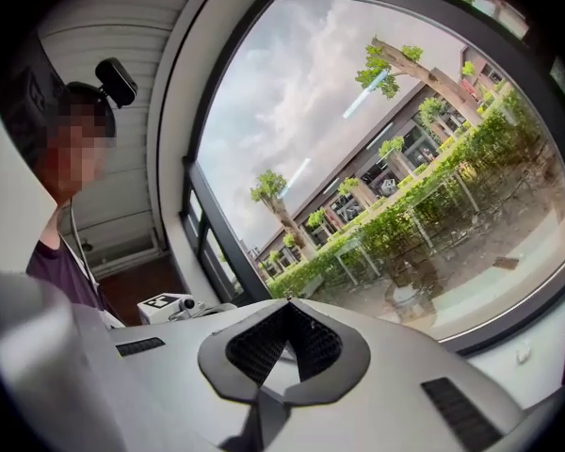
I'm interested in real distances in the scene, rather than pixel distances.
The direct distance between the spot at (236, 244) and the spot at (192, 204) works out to 3 ft.
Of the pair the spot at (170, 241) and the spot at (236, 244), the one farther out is the spot at (170, 241).
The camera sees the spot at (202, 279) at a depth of 4 ft.
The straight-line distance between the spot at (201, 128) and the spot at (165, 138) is 1 ft.
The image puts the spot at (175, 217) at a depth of 5 ft.
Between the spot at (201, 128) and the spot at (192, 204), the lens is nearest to the spot at (201, 128).
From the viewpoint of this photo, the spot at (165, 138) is 3 ft away.
